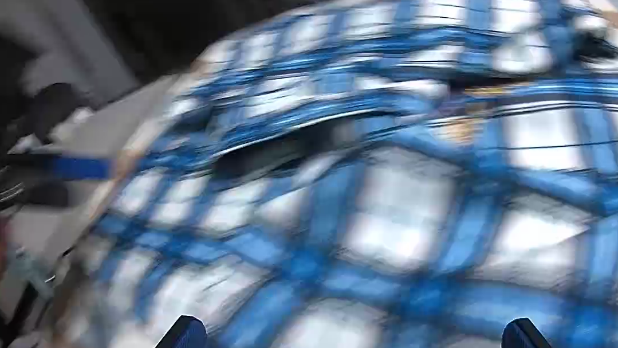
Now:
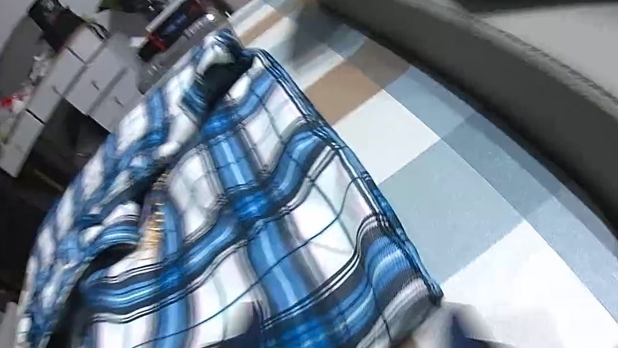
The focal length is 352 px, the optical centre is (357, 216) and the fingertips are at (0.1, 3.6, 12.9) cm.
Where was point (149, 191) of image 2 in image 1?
[463, 88]
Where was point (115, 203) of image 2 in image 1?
[420, 74]
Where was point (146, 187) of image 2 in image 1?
[463, 82]
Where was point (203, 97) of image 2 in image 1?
[568, 50]
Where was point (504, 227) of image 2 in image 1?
out of view
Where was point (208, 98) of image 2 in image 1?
[569, 53]
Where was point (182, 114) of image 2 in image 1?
[541, 48]
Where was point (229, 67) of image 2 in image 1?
[595, 43]
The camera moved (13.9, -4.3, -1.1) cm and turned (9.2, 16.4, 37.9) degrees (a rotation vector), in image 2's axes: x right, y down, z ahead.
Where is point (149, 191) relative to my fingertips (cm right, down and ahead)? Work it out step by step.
Match in image 1: (463, 88)
Lens distortion: too large to triangulate
Depth ~ 27.0 cm
Right of the camera ~ -18.2 cm
Down from the camera ~ -2.3 cm
Offset = (right, down, depth) - fingertips = (-18.2, -2.3, 27.0) - (0.1, 3.6, 12.9) = (-18.3, -5.9, 14.1) cm
Between the fingers? no
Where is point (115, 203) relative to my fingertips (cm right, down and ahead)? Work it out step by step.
Match in image 1: (420, 74)
Lens distortion: too large to triangulate
Depth ~ 26.7 cm
Right of the camera ~ -22.2 cm
Down from the camera ~ -1.2 cm
Offset = (right, down, depth) - fingertips = (-22.2, -1.2, 26.7) - (0.1, 3.6, 12.9) = (-22.3, -4.8, 13.8) cm
Between the fingers? no
